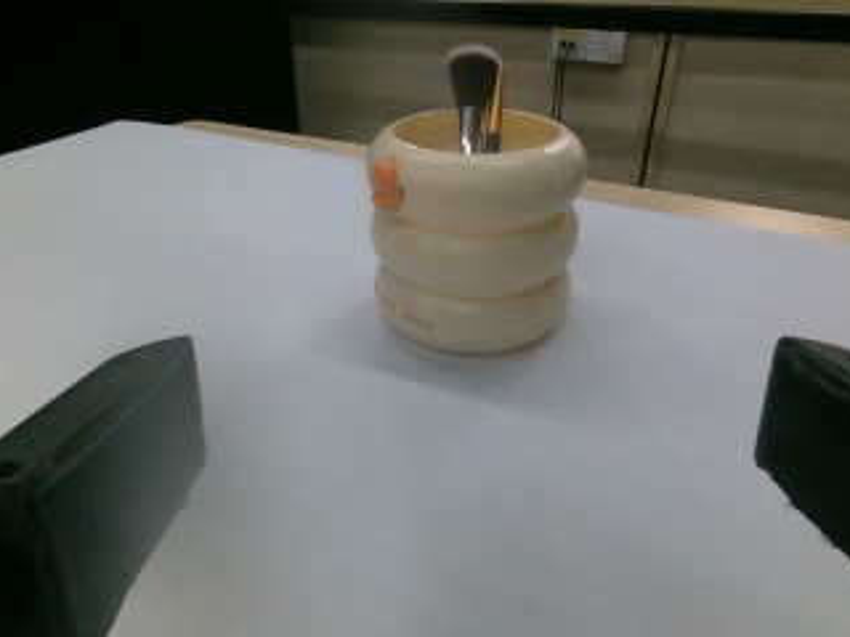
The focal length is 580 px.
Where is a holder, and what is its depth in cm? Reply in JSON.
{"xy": [476, 248], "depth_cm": 24.8}
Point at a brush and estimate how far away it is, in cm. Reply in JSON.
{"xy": [474, 91], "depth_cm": 28.5}
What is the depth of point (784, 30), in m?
0.89
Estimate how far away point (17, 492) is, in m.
0.05
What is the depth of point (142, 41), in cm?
103.8
